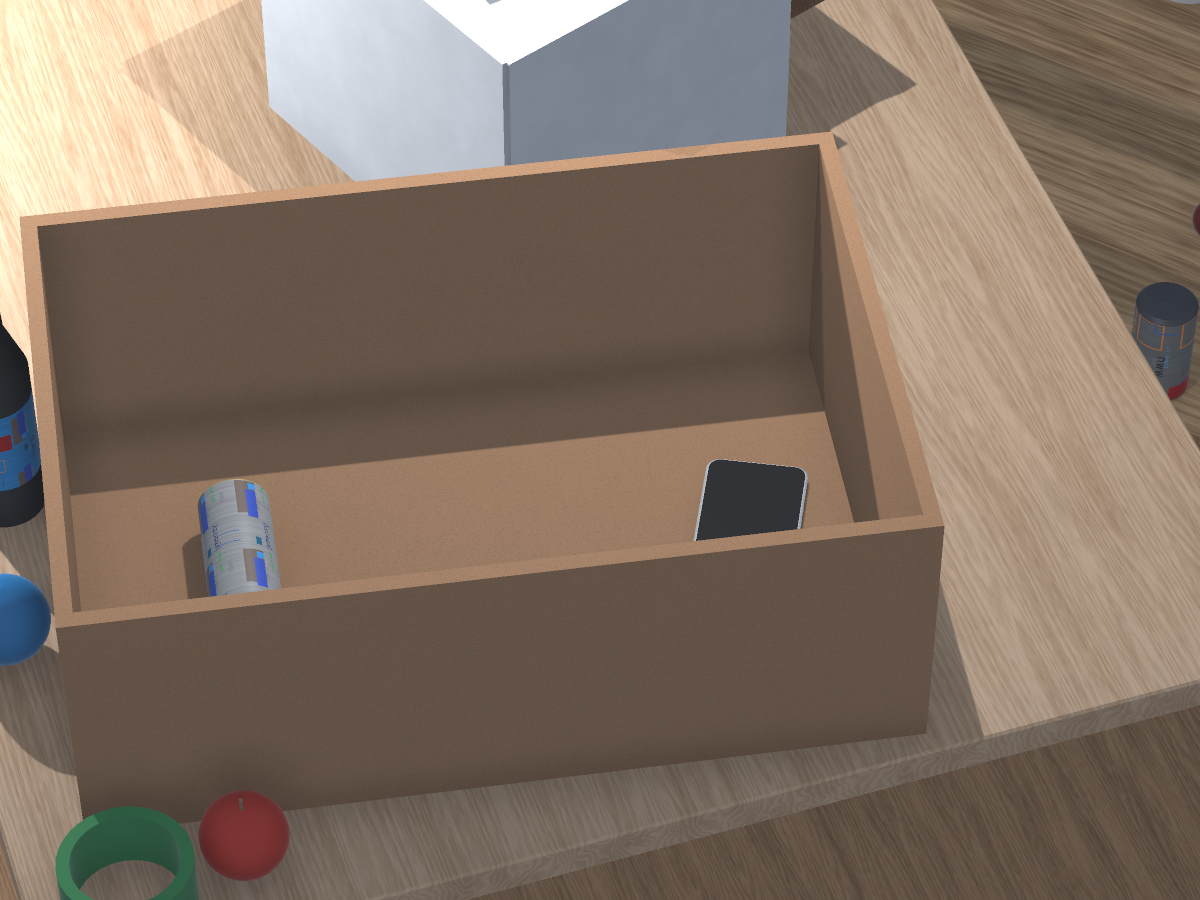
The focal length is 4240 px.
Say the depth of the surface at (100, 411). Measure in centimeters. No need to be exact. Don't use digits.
Three hundred twenty-two centimetres

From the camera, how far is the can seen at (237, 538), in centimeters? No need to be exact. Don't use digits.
Three hundred eight centimetres

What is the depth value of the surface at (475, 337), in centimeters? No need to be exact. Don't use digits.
Three hundred twenty-two centimetres

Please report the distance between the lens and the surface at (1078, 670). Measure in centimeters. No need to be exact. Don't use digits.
Three hundred seven centimetres

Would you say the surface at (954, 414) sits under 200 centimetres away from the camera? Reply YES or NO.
NO

